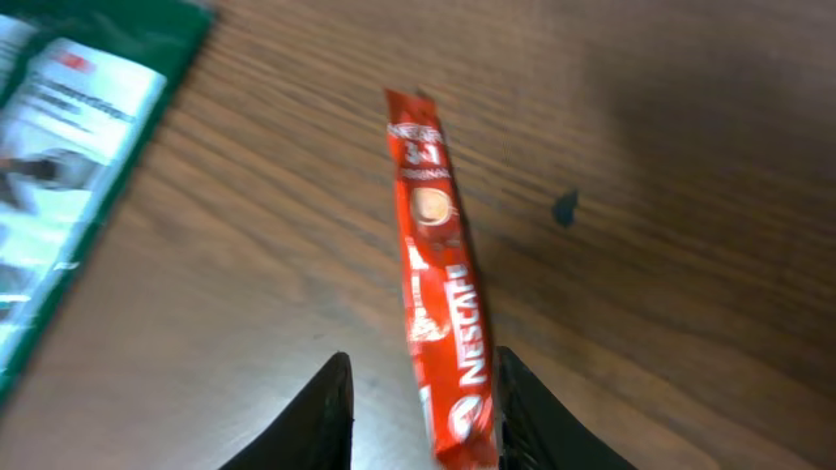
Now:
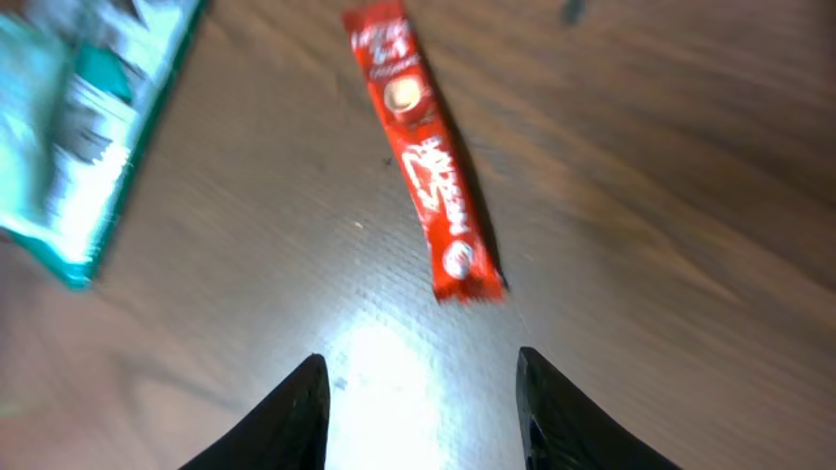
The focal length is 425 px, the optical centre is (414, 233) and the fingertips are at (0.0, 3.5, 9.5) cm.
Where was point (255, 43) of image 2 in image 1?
[190, 236]
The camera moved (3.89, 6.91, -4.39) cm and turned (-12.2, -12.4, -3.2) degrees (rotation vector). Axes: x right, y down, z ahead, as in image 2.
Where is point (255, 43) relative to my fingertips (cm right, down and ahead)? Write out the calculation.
Match in image 1: (190, 236)
Lens distortion: small
Without the rotation = (190, 236) rotated by (12.2, 12.4, 3.2) degrees = (296, 138)
Disparity in y = 138 - 43 = 95 px
Pixels from centre = 138 - 233 = -95 px
Depth = (focal length * move down - pixels from centre * move ahead) / disparity = (425 * 6.91 - (-95) * (-4.39)) / 95 = (2936.75 - 417.05) / 95 = 2519.7 / 95 = 26.5 cm
Right of the camera = (x - centre x) * depth / focal length = (255 - 414) * 26.5 / 425 = -9.9 cm
Down from the camera = (y - centre y) * depth / focal length = (43 - 233) * 26.5 / 425 = -11.8 cm
Offset = (right, down, depth) - fingertips = (-9.9, -11.8, 26.5) - (0.0, 3.5, 9.5) = (-9.9, -15.3, 17.0) cm
Between the fingers? no
